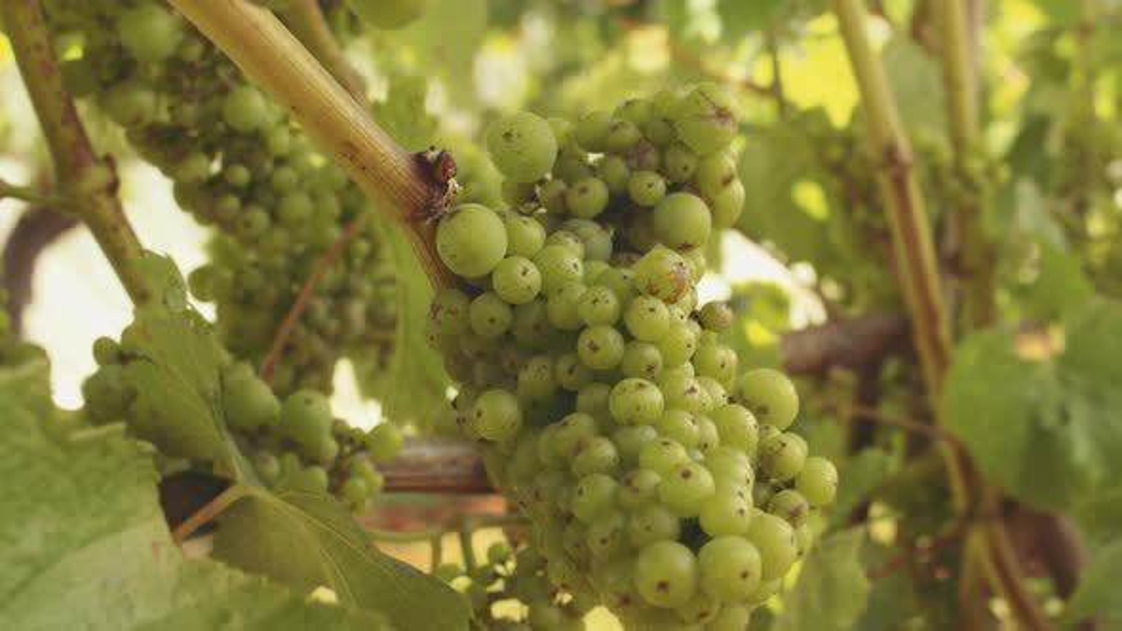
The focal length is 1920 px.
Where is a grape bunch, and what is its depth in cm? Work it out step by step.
Location: (257, 426)
Edges: (94, 373), (379, 476)
Size in the image = √((379 - 94)² + (476 - 373)²) = 303 px
Real size ≈ 6.4 cm
Depth = focal length · real size / size in the image = 1920 · 6.4 / 303 = 40.6 cm
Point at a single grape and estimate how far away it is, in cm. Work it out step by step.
Location: (470, 240)
Edges: (464, 204), (476, 274)
Size in the image = √((476 - 464)² + (274 - 204)²) = 71 px
Real size ≈ 1.3 cm
Depth = focal length · real size / size in the image = 1920 · 1.3 / 71 = 35.2 cm
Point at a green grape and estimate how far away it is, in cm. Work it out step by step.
Location: (706, 118)
Edges: (695, 151), (717, 84)
Size in the image = √((717 - 695)² + (151 - 84)²) = 71 px
Real size ≈ 1.4 cm
Depth = focal length · real size / size in the image = 1920 · 1.4 / 71 = 37.9 cm
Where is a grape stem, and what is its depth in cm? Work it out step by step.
Location: (208, 512)
Edges: (172, 538), (244, 485)
Size in the image = √((244 - 172)² + (538 - 485)²) = 89 px
Real size ≈ 1.8 cm
Depth = focal length · real size / size in the image = 1920 · 1.8 / 89 = 38.8 cm
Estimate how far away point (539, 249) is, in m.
0.36
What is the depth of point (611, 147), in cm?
38.1
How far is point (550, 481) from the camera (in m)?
0.35
